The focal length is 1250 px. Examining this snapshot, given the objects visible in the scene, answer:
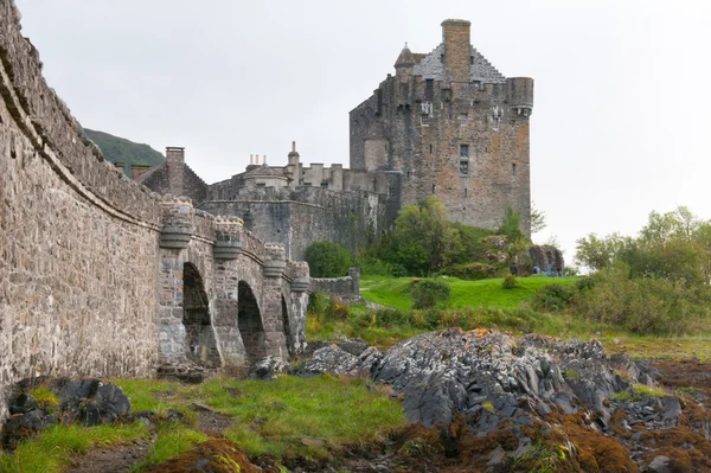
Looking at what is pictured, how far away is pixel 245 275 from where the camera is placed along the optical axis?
3247cm

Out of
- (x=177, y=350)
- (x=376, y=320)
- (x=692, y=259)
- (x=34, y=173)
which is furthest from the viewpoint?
(x=692, y=259)

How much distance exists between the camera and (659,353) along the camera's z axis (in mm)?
45938

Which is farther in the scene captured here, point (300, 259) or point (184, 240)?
point (300, 259)

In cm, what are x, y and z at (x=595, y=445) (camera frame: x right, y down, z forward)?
(372, 323, 1930)

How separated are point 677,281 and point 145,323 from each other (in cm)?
4463

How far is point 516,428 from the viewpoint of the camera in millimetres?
19062

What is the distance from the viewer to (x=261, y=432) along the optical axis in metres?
17.3

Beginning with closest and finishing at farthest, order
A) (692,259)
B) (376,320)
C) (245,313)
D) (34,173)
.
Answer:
1. (34,173)
2. (245,313)
3. (376,320)
4. (692,259)

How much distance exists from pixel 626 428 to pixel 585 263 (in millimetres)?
54959

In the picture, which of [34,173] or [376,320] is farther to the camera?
[376,320]

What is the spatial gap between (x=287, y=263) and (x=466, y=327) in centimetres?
1369

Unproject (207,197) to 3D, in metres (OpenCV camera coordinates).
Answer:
(-8.78, -2.33, 74.19)

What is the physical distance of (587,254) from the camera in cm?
7731

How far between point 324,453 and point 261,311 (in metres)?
19.1

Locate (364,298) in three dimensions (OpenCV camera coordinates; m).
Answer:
(0.43, 2.98, 60.22)

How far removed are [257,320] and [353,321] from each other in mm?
17326

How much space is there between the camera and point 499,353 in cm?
2464

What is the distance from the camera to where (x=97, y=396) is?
572 inches

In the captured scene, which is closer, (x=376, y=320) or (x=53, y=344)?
(x=53, y=344)

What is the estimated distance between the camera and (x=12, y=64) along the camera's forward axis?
12453mm

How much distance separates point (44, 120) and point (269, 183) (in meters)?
59.8

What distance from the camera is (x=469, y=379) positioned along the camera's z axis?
22.5 meters
